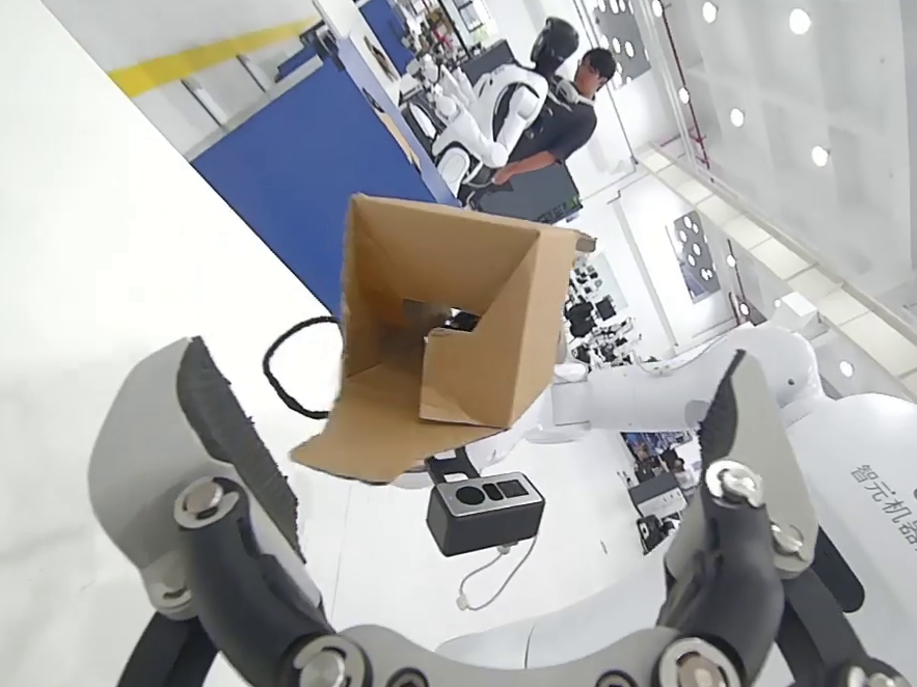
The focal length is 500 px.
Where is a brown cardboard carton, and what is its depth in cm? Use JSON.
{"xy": [419, 391], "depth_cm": 20.6}
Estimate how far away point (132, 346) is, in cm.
40.5
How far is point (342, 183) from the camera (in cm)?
113.1
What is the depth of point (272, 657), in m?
0.063
